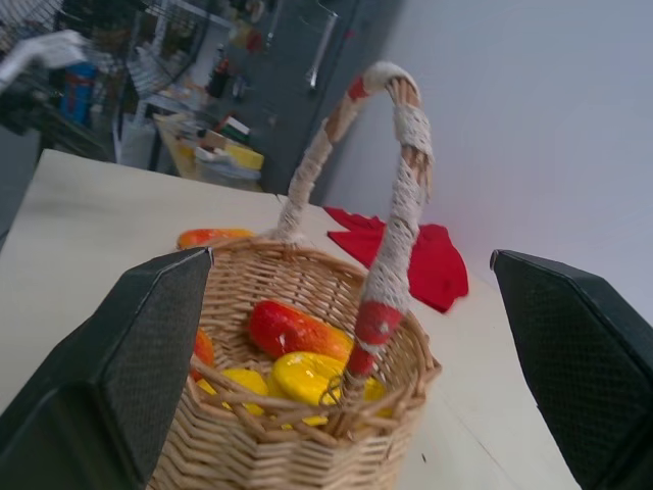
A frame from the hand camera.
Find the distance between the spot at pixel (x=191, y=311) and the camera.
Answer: Maybe 0.088 m.
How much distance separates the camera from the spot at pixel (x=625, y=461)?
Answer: That's 0.058 m.
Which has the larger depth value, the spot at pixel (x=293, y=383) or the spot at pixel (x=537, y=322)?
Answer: The spot at pixel (x=293, y=383), it's more distant.
